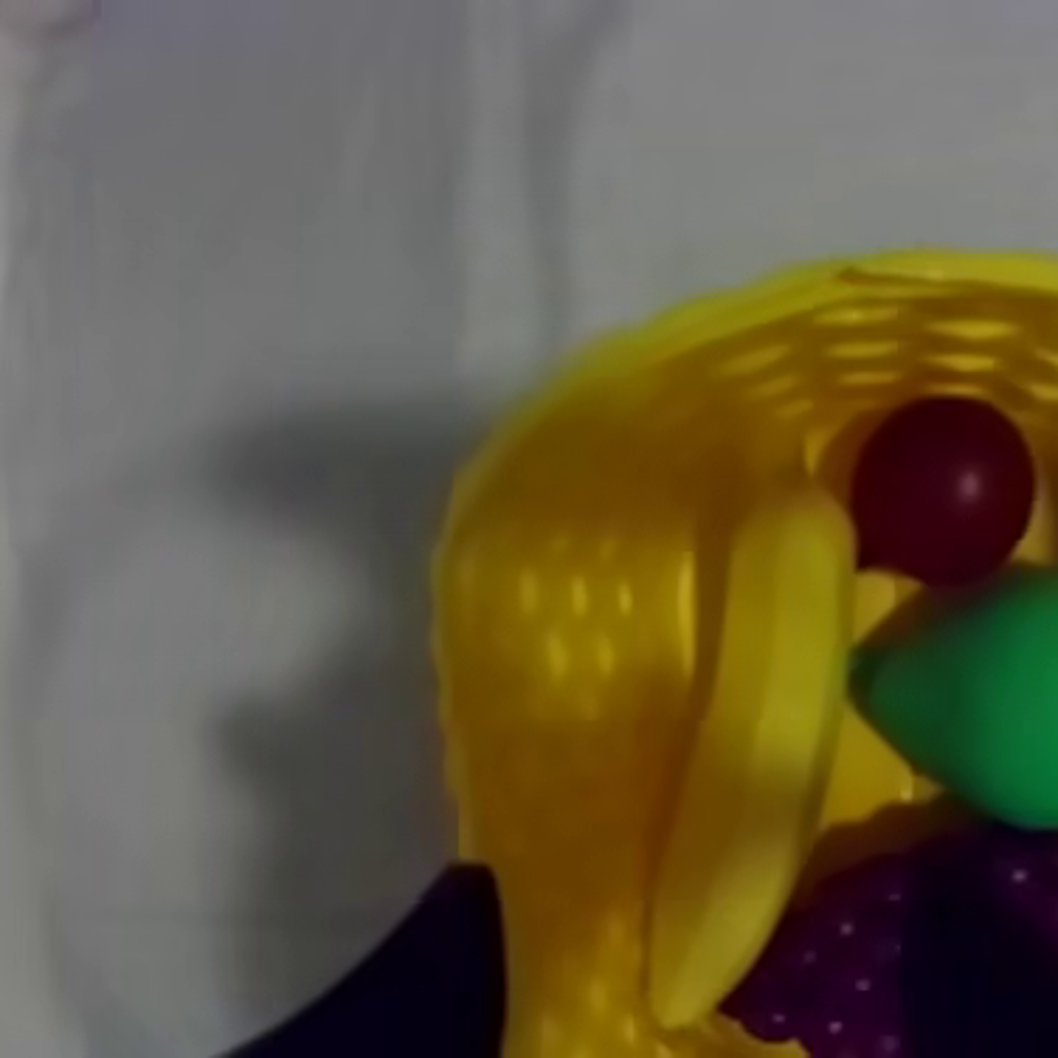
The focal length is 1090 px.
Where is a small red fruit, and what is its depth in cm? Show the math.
Location: (941, 485)
Opposite edges: (942, 398), (942, 586)
Size in the image = 586 − 398 = 188 px
Real size ≈ 5.0 cm
Depth = focal length × real size ÷ size in the image = 1090 × 5.0 ÷ 188 = 29.0 cm
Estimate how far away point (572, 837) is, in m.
0.262
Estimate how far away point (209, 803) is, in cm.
37.4
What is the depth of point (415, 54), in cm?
35.7
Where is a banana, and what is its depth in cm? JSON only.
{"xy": [752, 749], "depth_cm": 26.6}
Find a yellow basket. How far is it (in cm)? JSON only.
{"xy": [550, 648], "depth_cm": 26.3}
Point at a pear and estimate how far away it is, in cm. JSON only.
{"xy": [1031, 696], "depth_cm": 25.5}
